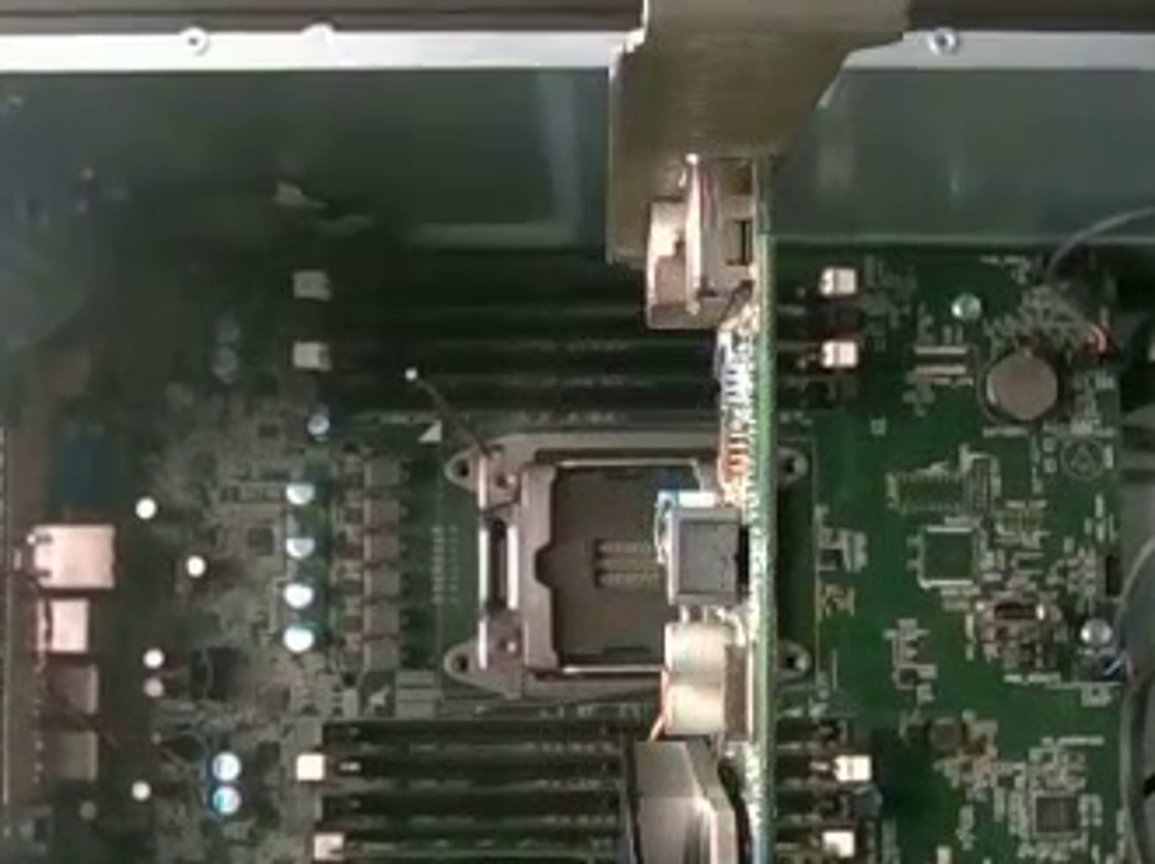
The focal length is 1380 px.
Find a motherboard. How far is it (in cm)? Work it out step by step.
Pixel: (432, 487)
Opposite edges: (141, 696), (1114, 696)
Size in pixels = 1114 - 141 = 973 px
True size ≈ 27.5 cm
Distance = focal length * true size / size in pixels = 1380 * 27.5 / 973 = 39.0 cm
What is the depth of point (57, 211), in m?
0.322
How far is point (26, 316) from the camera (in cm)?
33.5
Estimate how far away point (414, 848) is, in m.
0.383
